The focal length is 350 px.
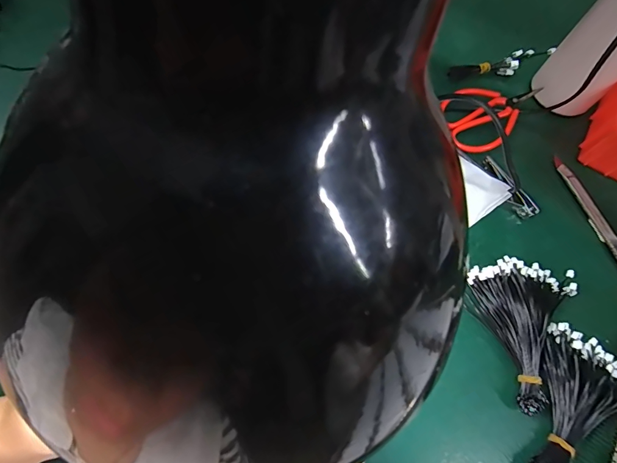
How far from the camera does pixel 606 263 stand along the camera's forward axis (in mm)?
344

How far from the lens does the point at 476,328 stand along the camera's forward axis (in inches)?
12.16

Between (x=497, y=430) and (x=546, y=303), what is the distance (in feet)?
0.370

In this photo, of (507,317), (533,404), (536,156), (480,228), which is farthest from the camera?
(536,156)

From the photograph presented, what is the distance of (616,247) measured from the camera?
1.122 ft

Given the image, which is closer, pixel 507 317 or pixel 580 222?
pixel 507 317

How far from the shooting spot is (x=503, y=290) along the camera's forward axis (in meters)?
0.312

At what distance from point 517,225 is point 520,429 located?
185 mm

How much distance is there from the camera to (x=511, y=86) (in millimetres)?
427

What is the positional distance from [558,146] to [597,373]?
9.34 inches

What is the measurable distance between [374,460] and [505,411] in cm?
11.5

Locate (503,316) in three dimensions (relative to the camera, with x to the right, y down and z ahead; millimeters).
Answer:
(167, 73, 302)

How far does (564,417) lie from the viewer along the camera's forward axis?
276 mm

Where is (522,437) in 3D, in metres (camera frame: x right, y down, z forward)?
(0.169, 0.162, 0.280)

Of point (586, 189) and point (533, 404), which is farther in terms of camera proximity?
point (586, 189)

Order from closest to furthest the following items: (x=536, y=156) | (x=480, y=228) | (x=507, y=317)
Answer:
(x=507, y=317), (x=480, y=228), (x=536, y=156)

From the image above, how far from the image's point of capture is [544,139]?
390 millimetres

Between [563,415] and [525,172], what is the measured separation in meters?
0.233

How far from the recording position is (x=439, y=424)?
28.1cm

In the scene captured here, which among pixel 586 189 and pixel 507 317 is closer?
pixel 507 317

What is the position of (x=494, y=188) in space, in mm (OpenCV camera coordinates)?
(184, -43, 352)

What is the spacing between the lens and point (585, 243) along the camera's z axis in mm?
352

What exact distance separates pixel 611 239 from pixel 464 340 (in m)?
0.187
